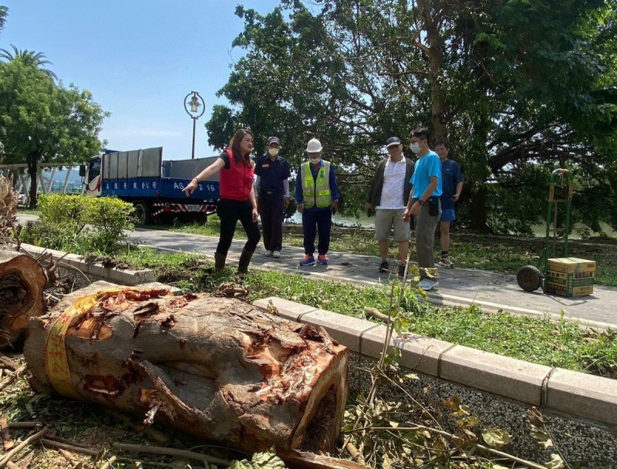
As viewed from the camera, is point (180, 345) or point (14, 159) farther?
point (14, 159)

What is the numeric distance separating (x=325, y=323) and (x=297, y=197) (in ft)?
13.8

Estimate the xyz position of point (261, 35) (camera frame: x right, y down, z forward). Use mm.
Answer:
(-1526, -6390, 14891)

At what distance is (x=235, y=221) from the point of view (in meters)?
5.02

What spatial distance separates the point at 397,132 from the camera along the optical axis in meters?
11.9

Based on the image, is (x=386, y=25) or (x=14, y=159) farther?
(x=14, y=159)

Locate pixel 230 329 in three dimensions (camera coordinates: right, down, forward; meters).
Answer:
(-0.38, 0.46, 2.24)

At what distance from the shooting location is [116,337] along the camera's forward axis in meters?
2.44

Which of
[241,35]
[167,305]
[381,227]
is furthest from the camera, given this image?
[241,35]

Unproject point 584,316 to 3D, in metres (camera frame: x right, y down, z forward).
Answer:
(2.42, 0.72, 4.06)

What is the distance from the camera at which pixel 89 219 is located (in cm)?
636

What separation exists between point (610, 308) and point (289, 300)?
3.14 meters

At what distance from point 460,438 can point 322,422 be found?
2.08 ft

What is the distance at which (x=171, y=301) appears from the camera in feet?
8.84

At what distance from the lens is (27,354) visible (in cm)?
266

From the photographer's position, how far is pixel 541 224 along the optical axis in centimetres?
1302

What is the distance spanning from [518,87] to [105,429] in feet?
28.4

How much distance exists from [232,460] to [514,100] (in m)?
10.9

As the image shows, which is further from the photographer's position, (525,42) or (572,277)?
(525,42)

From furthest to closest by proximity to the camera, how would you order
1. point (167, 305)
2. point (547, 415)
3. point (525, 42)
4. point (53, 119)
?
point (53, 119) → point (525, 42) → point (167, 305) → point (547, 415)

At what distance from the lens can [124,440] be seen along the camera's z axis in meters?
2.36

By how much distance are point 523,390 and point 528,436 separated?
220 millimetres

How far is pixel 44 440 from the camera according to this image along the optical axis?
7.74 feet
